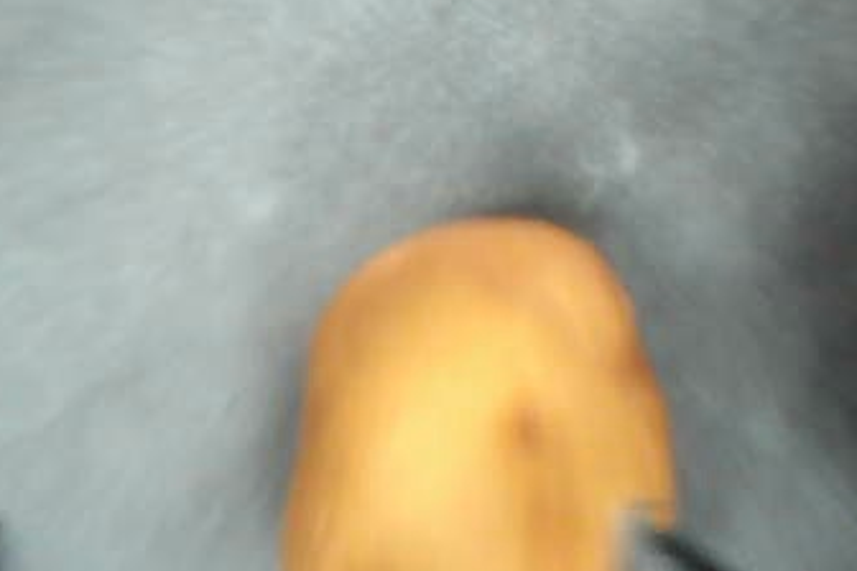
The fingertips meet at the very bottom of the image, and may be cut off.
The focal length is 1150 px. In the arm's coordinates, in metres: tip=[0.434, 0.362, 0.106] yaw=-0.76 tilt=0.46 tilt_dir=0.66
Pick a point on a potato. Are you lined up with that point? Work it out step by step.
Potato: pixel (475, 521)
Spot straight below the gripper: (312, 525)
Offset right in the picture ≈ 0.021 m
Offset up in the picture ≈ 0.002 m
Picture right, in the arm's axes = (cos(yaw), sin(yaw)) = (cos(-0.76), sin(-0.76)) = (0.725, -0.689)
Picture up, in the arm's axes = (-sin(yaw), cos(yaw)) = (0.689, 0.725)
Move = offset right × picture right + offset up × picture up = 0.021 × (0.725, -0.689) + 0.002 × (0.689, 0.725) = (0.017, -0.013) m
New position = tip + move = (0.434, 0.362) + (0.017, -0.013) = (0.451, 0.349) m
Distance to move = √(0.017² + (-0.013)²) = 0.021 m
Lined up (within 0.02 m)? 0.021 ≥ 0.02, so no
